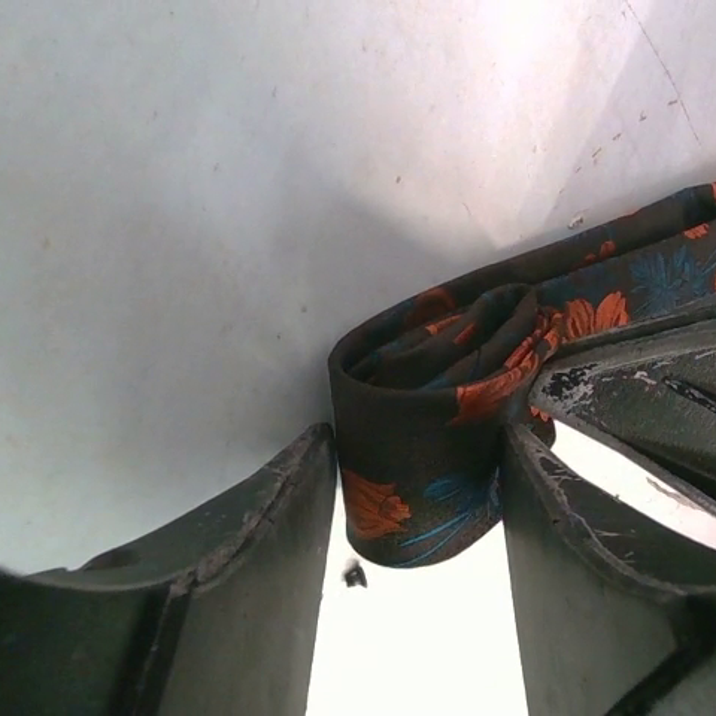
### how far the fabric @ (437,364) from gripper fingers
2cm

